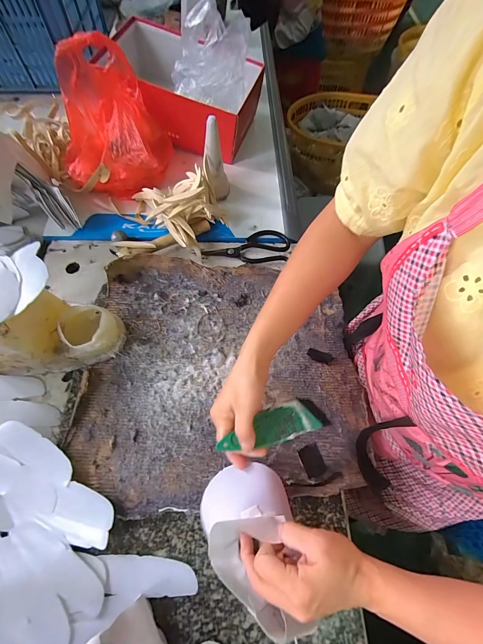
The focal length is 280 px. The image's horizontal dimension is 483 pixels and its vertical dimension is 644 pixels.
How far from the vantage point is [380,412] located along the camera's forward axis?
380 mm

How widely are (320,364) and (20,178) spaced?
0.638 meters

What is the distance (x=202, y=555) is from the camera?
1.083ft

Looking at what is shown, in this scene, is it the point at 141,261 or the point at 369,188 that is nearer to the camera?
the point at 369,188

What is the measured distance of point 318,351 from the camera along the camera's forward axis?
1.486 ft

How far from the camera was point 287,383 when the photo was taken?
429 millimetres

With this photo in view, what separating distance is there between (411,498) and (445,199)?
0.442 meters

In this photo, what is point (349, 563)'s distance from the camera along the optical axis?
23.3 centimetres

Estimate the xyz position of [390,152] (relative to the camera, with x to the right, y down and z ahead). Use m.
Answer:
(0.115, -0.131, 0.225)

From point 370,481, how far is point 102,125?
2.502ft

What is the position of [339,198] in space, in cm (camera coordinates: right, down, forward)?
(10.2, -12.9, 30.1)

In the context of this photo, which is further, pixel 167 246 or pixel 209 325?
pixel 167 246

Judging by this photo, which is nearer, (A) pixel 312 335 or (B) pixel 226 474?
(B) pixel 226 474

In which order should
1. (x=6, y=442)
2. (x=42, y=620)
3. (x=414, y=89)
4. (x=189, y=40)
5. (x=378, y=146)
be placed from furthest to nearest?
(x=189, y=40) > (x=6, y=442) > (x=42, y=620) > (x=378, y=146) > (x=414, y=89)

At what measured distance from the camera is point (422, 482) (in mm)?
388

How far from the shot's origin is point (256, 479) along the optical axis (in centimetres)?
32.8

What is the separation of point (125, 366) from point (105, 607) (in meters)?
0.279

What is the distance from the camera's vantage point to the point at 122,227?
0.558 m

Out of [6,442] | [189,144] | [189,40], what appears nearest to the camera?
[6,442]

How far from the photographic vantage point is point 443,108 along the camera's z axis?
18.5 centimetres

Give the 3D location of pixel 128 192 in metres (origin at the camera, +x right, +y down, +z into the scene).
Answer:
(-0.233, -0.266, 0.576)

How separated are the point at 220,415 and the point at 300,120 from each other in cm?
170.9

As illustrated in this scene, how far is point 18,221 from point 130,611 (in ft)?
2.188
